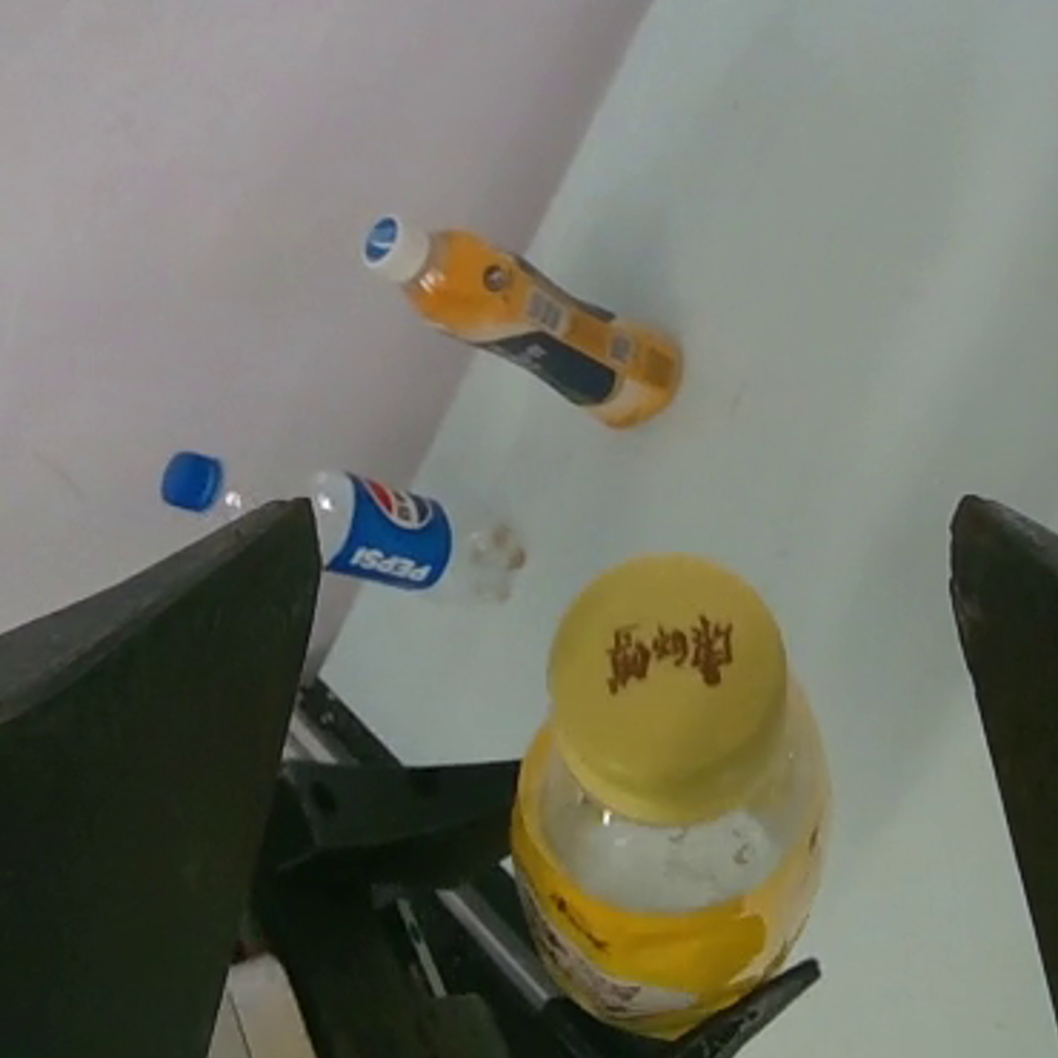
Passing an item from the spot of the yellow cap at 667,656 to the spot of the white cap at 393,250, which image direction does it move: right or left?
Left.

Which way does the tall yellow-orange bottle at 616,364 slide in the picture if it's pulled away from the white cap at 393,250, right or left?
Right.

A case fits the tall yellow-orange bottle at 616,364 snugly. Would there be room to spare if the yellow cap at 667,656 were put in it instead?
Yes.

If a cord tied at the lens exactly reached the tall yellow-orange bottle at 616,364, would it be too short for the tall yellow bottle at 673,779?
No.

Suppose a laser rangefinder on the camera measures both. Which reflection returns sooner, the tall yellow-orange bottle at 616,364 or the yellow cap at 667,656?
The yellow cap.

